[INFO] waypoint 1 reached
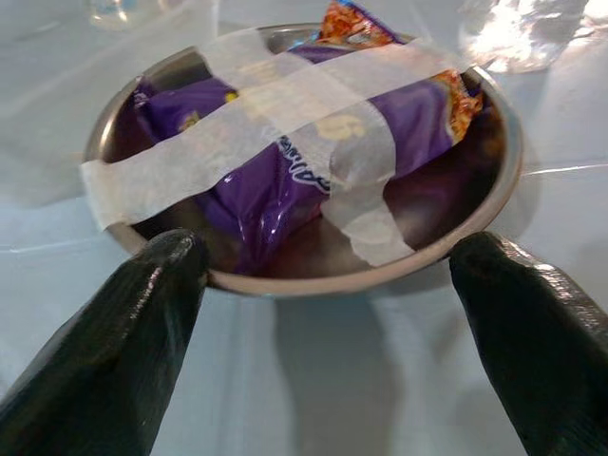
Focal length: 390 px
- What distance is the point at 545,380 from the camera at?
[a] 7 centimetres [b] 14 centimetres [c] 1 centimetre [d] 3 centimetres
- a
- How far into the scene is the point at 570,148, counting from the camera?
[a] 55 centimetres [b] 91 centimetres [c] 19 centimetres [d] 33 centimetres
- c
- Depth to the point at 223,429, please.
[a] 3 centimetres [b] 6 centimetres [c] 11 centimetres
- c
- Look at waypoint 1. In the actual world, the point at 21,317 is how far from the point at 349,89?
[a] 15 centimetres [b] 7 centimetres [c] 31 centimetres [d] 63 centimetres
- a
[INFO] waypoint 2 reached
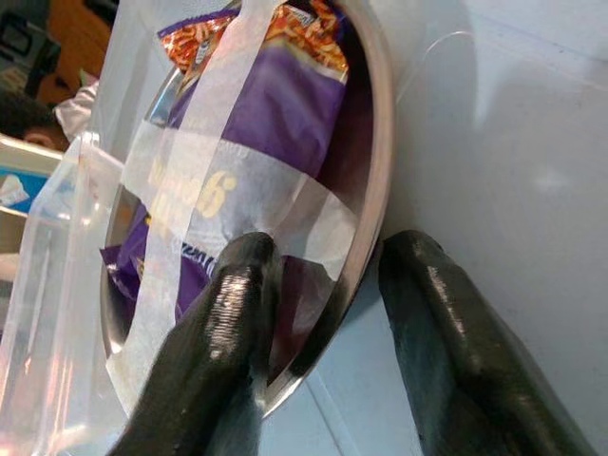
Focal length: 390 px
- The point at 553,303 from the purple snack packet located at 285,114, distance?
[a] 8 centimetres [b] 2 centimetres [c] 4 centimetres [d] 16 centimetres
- a
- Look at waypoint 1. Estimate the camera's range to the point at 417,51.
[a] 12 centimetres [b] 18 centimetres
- b
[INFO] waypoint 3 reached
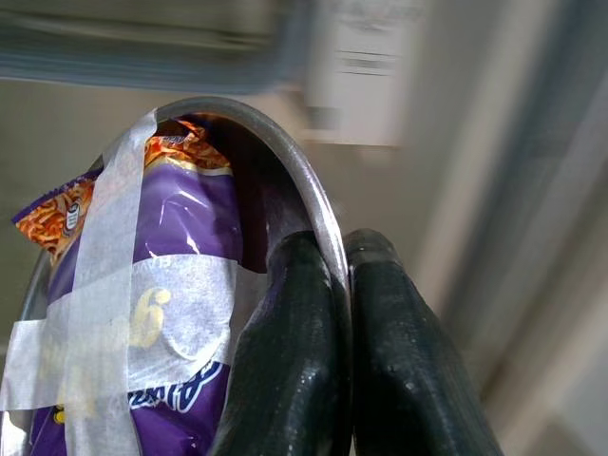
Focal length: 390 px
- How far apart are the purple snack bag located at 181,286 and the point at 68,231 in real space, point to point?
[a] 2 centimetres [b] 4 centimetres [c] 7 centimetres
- c
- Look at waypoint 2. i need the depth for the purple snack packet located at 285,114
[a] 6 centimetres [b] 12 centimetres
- b
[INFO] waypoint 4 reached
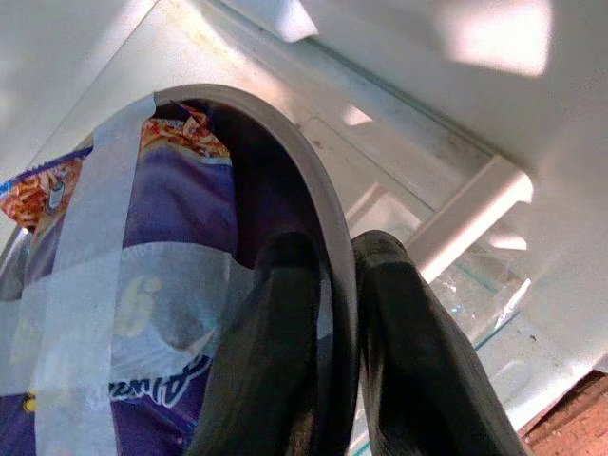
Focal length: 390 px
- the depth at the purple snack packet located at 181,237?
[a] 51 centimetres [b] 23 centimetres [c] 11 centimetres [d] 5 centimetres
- c
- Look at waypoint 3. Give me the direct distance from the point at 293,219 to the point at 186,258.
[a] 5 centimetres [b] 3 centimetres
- b
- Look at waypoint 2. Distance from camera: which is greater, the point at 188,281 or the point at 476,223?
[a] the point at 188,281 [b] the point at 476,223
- a
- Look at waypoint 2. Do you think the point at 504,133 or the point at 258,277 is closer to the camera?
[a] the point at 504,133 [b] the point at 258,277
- b
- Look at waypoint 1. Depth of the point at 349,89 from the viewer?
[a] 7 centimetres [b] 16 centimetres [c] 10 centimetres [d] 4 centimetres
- b
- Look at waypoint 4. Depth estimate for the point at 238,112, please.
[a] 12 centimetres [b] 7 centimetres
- a
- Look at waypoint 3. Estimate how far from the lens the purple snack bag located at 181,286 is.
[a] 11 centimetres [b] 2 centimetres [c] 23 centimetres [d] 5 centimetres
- a
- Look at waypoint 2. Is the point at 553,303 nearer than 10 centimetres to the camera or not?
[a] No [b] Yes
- b
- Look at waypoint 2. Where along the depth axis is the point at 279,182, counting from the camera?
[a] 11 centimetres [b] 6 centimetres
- a
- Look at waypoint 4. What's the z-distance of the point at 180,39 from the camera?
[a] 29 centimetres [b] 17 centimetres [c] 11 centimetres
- a
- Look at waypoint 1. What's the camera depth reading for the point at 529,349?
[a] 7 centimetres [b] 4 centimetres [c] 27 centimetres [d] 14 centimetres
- a
